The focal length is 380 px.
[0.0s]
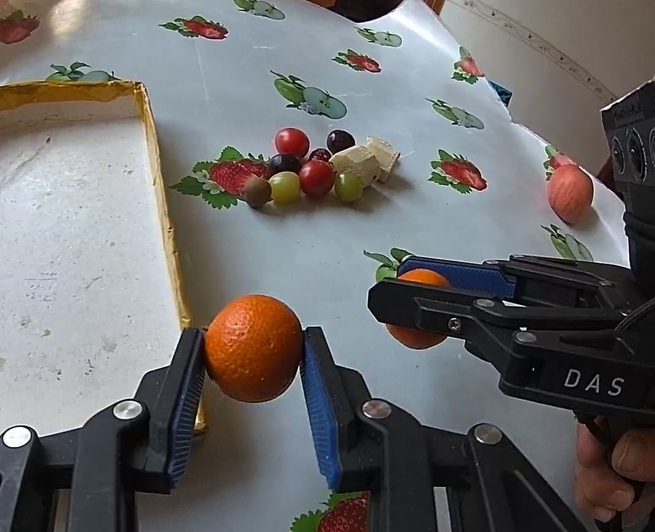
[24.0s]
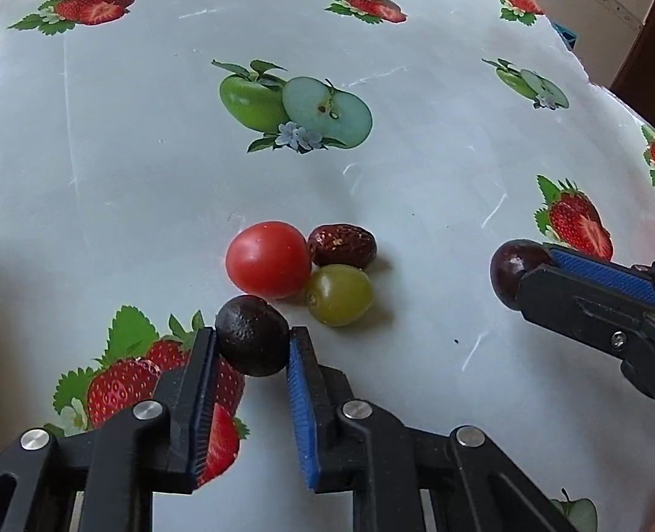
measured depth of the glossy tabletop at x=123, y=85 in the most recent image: 15.7 centimetres.
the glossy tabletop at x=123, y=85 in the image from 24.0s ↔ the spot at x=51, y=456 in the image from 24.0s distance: 17.7 centimetres.
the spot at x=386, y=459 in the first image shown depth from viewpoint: 6.6 centimetres.
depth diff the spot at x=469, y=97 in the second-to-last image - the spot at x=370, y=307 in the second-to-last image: 40.0 centimetres.
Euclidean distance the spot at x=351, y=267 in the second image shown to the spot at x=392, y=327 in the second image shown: 3.0 centimetres.
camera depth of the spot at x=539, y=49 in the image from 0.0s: 170.9 centimetres.
